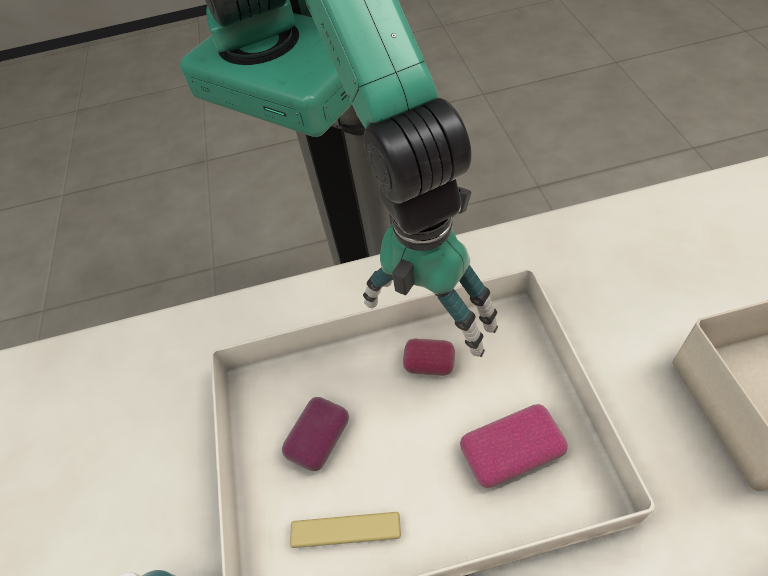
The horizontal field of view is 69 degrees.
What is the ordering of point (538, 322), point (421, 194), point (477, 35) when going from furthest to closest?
point (477, 35)
point (538, 322)
point (421, 194)

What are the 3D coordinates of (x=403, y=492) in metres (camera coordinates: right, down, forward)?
(0.024, 0.247, 0.679)

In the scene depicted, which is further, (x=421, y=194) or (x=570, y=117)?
(x=570, y=117)

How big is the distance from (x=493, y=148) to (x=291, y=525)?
1.82m

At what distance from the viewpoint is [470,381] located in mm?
756

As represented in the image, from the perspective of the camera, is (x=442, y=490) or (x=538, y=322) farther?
(x=538, y=322)

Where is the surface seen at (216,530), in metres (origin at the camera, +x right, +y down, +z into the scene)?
(-0.203, 0.294, 0.681)

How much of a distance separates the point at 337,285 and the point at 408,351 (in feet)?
0.61

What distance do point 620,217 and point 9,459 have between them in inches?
38.02

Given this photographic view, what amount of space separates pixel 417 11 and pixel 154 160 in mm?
1517

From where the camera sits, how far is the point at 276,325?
85.1cm

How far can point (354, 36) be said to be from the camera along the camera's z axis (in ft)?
1.47

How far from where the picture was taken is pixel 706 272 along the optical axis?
2.699ft

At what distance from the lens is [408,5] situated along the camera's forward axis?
2.91 m

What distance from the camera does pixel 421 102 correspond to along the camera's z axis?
0.47 meters

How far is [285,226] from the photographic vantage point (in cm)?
206.3

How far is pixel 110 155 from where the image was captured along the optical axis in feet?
7.98

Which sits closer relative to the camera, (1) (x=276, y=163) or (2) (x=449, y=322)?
(2) (x=449, y=322)

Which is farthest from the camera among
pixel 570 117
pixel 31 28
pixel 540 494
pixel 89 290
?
pixel 31 28

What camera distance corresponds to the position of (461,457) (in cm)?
69.7

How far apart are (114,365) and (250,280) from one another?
3.605 ft

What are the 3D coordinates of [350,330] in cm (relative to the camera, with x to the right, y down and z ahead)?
(-4.8, 6.0, 79.9)

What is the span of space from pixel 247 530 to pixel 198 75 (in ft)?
2.33
